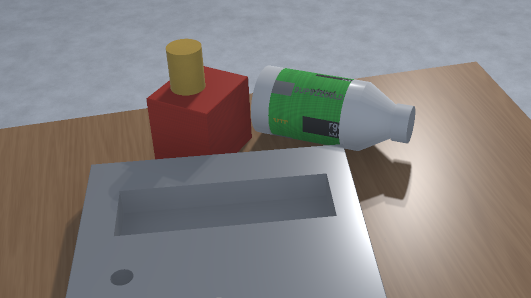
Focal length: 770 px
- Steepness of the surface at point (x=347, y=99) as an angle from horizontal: 34 degrees
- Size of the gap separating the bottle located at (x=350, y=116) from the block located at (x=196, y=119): 0.005 m
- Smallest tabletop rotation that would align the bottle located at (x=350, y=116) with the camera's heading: 66 degrees
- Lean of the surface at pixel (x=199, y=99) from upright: 90 degrees
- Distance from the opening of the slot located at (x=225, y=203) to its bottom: 0.020 m
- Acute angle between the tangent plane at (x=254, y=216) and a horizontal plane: 0 degrees
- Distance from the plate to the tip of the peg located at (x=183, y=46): 0.035 m
